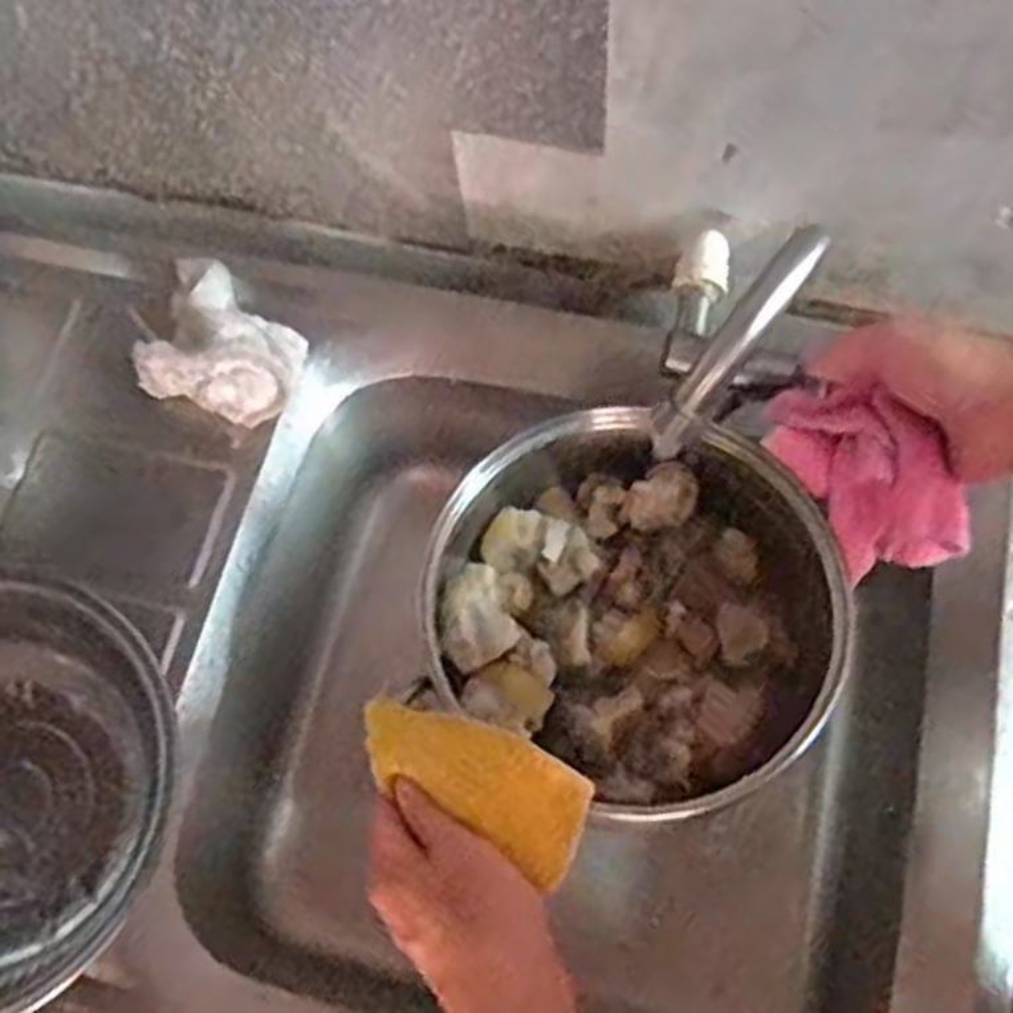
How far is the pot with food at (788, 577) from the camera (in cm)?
60.5
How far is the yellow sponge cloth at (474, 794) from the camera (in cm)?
50.2
